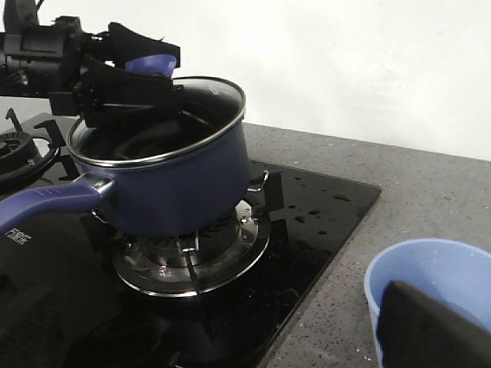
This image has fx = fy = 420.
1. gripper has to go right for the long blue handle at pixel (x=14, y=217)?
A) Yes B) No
B) No
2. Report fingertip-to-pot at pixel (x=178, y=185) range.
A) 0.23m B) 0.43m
A) 0.23m
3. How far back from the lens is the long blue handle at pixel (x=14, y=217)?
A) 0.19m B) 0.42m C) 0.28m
C) 0.28m
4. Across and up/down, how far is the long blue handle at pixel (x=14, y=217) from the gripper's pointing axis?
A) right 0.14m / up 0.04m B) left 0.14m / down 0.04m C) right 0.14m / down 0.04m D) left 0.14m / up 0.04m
B) left 0.14m / down 0.04m
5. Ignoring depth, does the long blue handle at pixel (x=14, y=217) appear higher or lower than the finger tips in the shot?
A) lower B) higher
B) higher
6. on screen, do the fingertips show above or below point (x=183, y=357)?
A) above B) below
A) above
